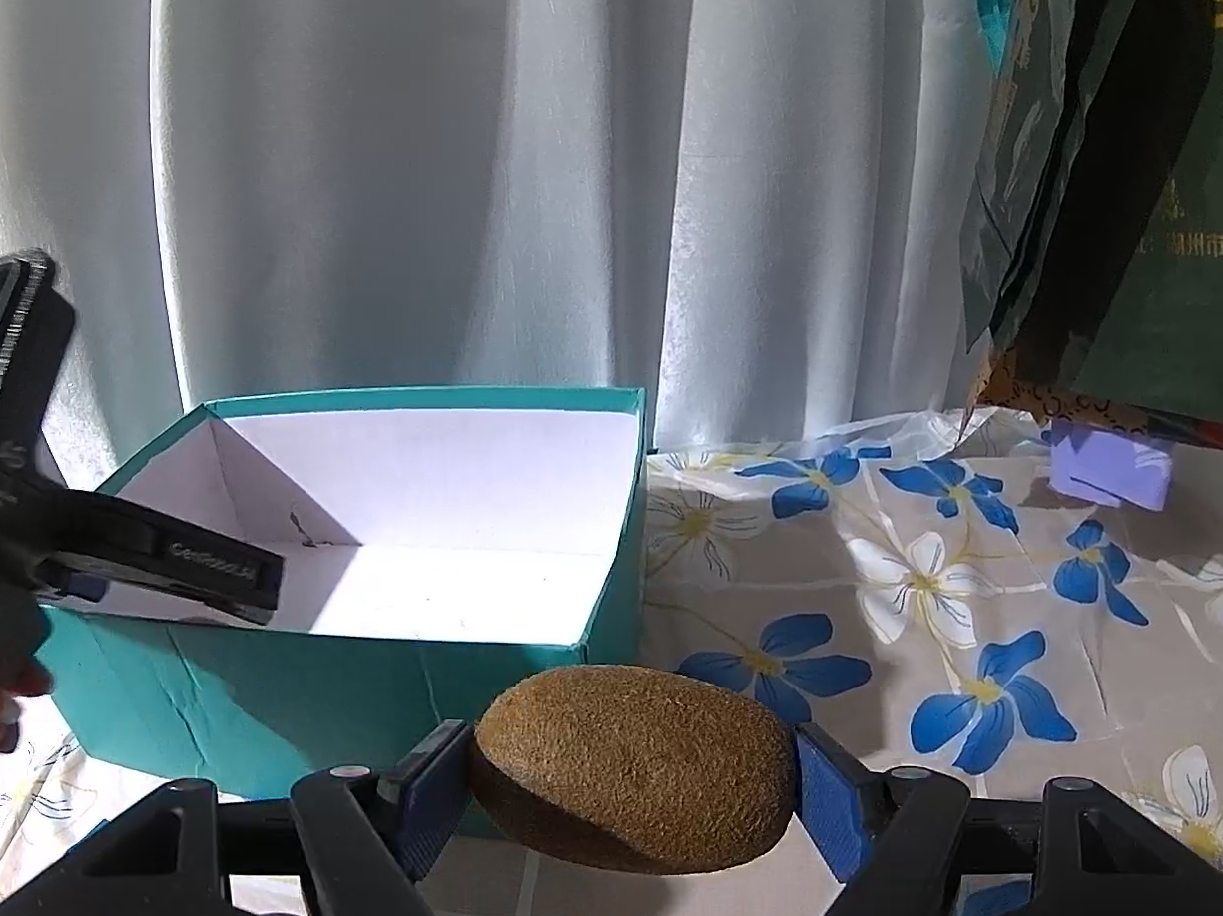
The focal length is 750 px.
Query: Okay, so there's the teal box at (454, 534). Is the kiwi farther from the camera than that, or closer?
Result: closer
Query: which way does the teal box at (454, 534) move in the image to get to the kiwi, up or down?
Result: down
